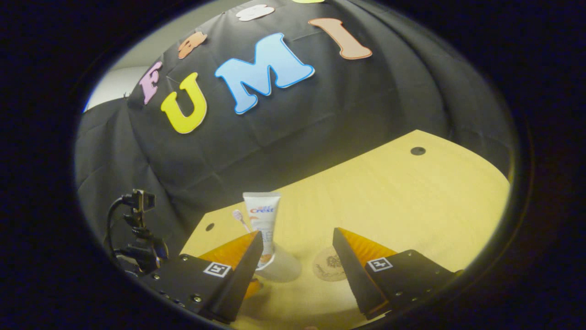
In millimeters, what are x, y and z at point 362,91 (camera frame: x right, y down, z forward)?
(263, -331, 442)

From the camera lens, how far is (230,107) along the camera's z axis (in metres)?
0.519

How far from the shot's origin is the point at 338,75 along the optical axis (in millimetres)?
425

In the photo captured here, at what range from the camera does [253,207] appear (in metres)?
0.176

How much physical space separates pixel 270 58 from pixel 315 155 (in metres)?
0.488

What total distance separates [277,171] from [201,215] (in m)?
0.694

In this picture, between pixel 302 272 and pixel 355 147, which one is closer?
pixel 302 272

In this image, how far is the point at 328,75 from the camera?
1.406 ft

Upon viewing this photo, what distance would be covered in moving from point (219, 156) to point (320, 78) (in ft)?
1.872

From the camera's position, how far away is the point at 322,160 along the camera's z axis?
1.914 ft

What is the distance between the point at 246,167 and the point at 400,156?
620 millimetres

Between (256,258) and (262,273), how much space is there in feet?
0.337

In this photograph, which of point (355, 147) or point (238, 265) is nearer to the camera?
point (238, 265)

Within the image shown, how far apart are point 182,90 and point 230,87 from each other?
31.9 cm

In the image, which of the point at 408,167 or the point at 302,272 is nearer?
the point at 302,272

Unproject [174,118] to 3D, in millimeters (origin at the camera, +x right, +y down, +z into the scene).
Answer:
(-643, -304, 551)

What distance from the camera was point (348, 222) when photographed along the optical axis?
0.301 metres

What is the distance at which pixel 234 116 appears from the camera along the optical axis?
53.5 centimetres

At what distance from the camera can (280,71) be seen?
43.6 centimetres

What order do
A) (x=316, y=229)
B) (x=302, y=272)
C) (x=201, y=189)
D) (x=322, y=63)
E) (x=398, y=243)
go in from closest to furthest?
(x=398, y=243), (x=302, y=272), (x=316, y=229), (x=322, y=63), (x=201, y=189)

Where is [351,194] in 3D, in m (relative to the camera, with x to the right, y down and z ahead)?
(0.163, 0.081, 0.387)

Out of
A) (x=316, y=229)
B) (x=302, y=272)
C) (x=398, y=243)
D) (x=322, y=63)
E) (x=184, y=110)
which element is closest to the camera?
(x=398, y=243)

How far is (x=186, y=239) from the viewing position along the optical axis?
0.631 meters
